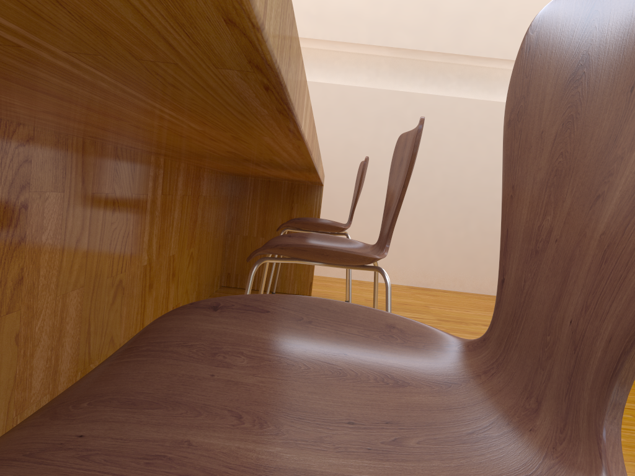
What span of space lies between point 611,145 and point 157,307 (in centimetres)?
154

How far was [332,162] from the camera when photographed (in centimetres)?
346

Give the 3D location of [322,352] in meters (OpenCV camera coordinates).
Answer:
(0.00, 0.10, 0.47)

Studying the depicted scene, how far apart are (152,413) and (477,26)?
11.6ft

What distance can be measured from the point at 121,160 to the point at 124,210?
127 mm

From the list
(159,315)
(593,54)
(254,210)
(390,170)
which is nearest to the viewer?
(593,54)

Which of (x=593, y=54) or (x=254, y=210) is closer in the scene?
(x=593, y=54)

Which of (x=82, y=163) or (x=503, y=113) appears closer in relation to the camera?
(x=82, y=163)

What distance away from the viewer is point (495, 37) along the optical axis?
3.38 meters

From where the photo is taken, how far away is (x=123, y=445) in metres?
0.27

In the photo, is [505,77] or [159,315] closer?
[159,315]

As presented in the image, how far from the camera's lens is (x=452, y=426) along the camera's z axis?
0.34m

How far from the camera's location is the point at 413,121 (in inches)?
135

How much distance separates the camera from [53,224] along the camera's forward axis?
0.98 m

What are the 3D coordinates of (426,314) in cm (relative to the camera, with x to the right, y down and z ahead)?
(52, 36, 261)

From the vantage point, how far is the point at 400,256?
349cm

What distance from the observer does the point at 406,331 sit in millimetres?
503

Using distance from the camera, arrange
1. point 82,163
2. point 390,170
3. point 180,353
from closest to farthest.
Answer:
point 180,353 < point 82,163 < point 390,170

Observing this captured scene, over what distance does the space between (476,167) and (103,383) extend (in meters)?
3.33

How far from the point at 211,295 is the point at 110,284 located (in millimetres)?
1228

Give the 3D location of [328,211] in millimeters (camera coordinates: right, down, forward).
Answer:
(69, -167, 3479)

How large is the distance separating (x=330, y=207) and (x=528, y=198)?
306 cm

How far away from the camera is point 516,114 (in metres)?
0.49
